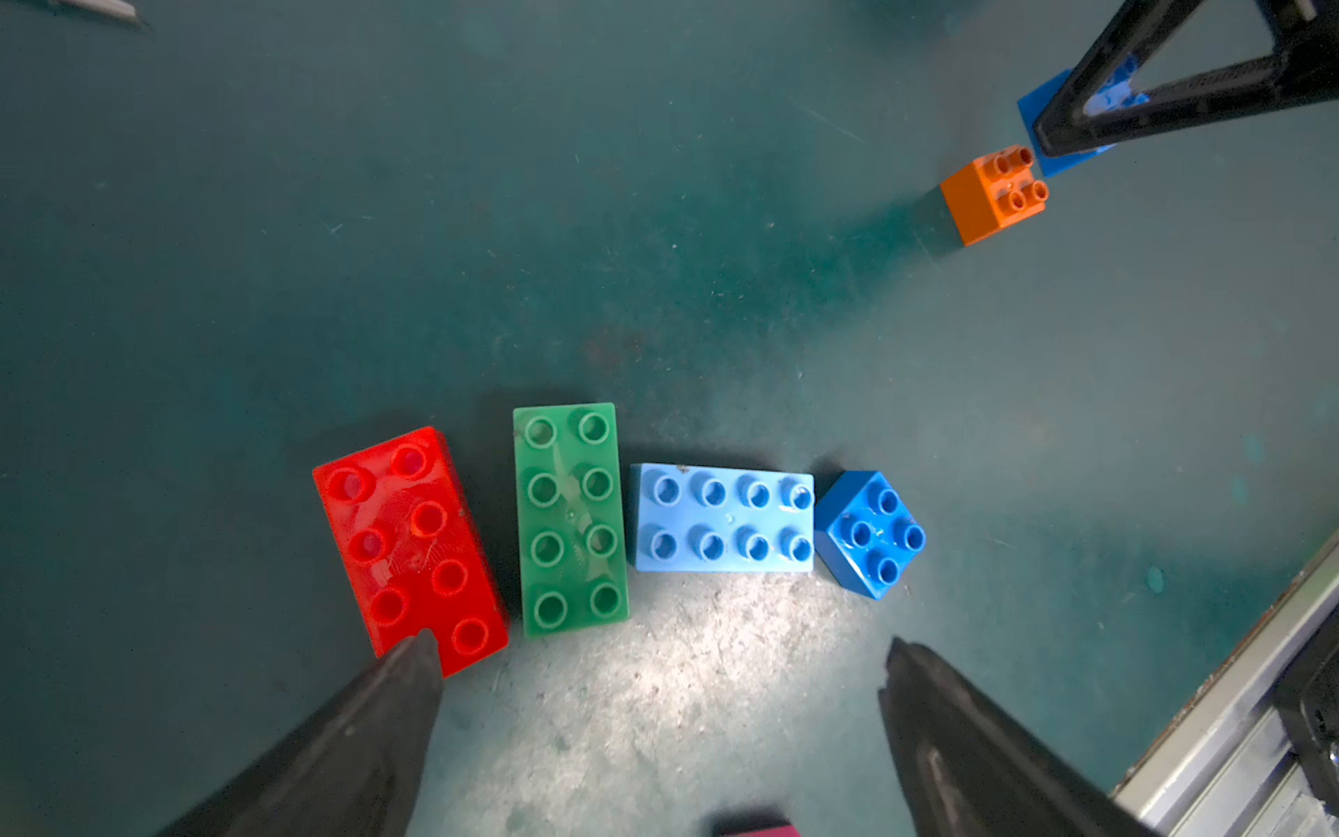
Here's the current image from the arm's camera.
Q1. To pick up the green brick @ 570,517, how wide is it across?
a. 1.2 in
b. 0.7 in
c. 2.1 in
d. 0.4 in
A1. a

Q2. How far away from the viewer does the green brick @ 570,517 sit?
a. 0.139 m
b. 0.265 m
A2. a

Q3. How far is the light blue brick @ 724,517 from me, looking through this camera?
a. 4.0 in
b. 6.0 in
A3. b

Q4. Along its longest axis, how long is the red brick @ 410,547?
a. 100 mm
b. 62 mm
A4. b

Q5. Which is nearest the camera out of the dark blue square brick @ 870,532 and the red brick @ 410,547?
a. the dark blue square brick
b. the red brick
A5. b

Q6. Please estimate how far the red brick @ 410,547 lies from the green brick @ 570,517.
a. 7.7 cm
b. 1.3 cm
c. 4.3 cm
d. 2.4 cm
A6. c

